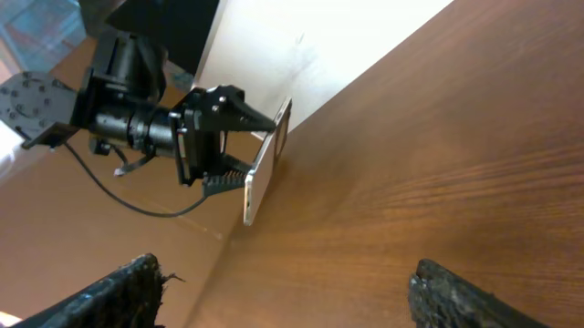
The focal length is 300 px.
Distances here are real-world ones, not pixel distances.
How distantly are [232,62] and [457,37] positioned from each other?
2.022 ft

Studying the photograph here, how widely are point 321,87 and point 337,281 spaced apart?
0.574m

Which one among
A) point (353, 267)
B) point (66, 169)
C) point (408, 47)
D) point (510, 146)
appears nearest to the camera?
point (510, 146)

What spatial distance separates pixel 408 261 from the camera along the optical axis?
296mm

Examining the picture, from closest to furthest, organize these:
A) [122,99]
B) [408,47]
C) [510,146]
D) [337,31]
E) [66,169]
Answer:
1. [510,146]
2. [122,99]
3. [408,47]
4. [337,31]
5. [66,169]

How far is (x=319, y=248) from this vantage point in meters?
0.458

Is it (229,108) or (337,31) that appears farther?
(337,31)

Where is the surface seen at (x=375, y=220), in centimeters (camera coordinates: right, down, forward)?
(10.9, 7.3, 37.5)

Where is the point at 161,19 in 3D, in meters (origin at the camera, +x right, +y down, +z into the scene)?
(-0.407, -0.455, 0.931)

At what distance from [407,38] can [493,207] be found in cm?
46.5

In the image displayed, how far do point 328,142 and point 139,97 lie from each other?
1.384ft

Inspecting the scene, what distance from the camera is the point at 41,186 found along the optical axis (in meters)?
0.859

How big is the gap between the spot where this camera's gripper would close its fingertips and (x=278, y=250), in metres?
0.516

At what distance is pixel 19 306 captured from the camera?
76.9 cm

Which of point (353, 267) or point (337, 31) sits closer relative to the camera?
point (353, 267)

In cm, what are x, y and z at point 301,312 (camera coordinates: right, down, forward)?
(1.7, 20.6, 40.7)

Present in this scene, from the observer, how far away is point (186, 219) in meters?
0.984

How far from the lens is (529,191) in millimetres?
228

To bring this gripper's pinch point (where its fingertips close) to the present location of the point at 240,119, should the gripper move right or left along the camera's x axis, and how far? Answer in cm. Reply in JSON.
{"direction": "left", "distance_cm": 4.9}

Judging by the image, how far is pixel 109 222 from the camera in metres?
0.896

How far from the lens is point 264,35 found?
0.743 m

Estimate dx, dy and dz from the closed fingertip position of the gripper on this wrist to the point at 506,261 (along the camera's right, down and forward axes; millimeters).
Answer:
(160, 37, 121)

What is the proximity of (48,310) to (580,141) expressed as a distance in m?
0.310

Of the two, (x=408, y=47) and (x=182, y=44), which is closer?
(x=408, y=47)

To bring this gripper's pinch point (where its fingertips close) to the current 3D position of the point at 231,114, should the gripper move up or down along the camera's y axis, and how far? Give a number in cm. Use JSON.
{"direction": "up", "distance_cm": 8.5}

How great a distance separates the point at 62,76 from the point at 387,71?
1029 mm

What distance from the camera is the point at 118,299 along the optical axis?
7.2cm
